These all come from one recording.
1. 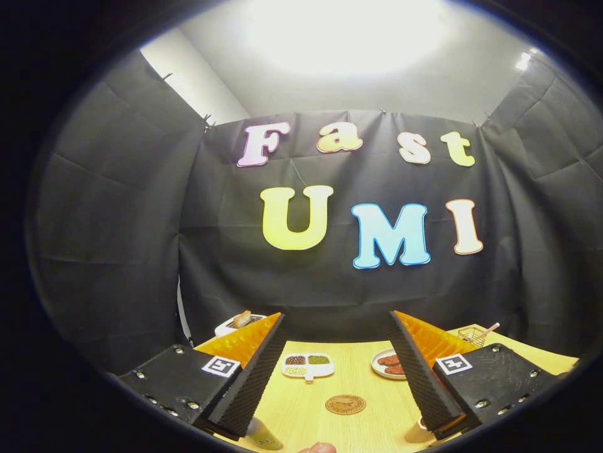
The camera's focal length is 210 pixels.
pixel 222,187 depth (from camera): 92.4 centimetres
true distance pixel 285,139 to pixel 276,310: 90.9 centimetres
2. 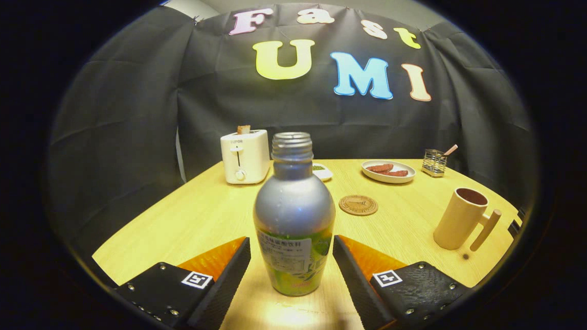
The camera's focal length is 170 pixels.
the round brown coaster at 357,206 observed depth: 33.0 centimetres
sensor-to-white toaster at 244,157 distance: 43.2 centimetres
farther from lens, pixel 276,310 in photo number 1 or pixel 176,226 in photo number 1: Pixel 176,226 in photo number 1
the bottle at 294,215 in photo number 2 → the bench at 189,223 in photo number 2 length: 30.3 centimetres
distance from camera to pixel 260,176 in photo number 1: 91.6 centimetres
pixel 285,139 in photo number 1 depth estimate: 96.8 centimetres
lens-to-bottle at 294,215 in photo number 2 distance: 9.7 centimetres
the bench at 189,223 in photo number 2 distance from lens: 28.2 centimetres
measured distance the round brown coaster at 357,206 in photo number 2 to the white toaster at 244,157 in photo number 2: 31.2 centimetres
